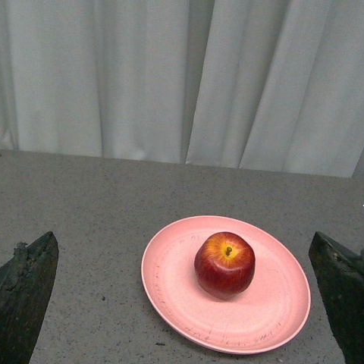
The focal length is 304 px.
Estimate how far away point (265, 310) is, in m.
0.395
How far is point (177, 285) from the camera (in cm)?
41.9
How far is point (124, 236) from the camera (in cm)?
50.8
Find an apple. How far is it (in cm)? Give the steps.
Pixel: (225, 264)
Edges: (206, 291), (244, 240)
Size in the image = sqrt((244 - 206)^2 + (291 - 240)^2) = 64 px
True size: about 8.1 cm
Distance from the camera = focal length * true size / size in the image = 304 * 8.1 / 64 = 38.5 cm
